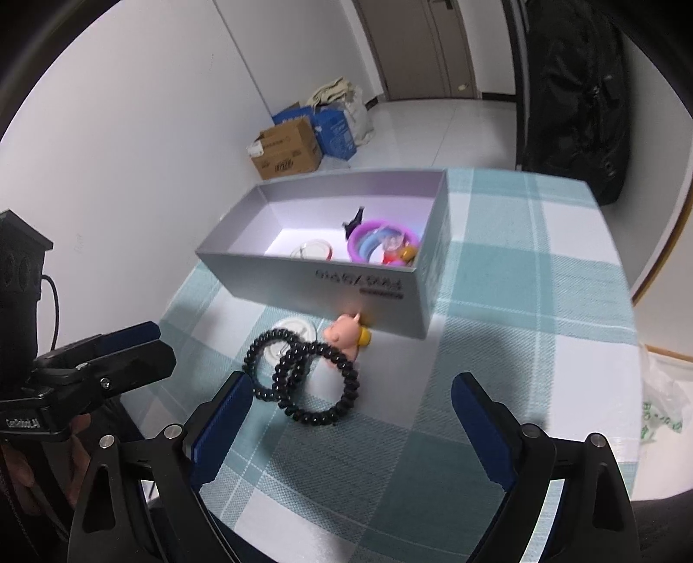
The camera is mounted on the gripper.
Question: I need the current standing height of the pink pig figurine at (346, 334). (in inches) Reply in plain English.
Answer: The pink pig figurine at (346, 334) stands 0.8 in high.

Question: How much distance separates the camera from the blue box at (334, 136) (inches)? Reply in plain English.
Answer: In this image, the depth of the blue box at (334, 136) is roughly 44.9 in.

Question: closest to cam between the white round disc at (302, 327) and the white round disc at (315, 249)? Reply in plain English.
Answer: The white round disc at (302, 327) and the white round disc at (315, 249) differ in depth, and the closer of them is the white round disc at (302, 327).

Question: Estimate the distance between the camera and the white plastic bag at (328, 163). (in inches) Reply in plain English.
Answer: The z-distance from the camera to the white plastic bag at (328, 163) is 43.5 in.

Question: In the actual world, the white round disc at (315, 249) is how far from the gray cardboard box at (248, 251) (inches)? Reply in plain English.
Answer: From the white round disc at (315, 249) to the gray cardboard box at (248, 251) it is 2.7 in.

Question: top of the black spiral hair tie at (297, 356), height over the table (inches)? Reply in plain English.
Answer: Measured up from the table, the highest point of the black spiral hair tie at (297, 356) is at 0.8 in.

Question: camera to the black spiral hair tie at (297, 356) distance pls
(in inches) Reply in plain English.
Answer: The camera depth at the black spiral hair tie at (297, 356) is 6.2 in.

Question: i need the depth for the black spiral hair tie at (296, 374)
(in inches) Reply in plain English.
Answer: The depth of the black spiral hair tie at (296, 374) is 6.3 in.

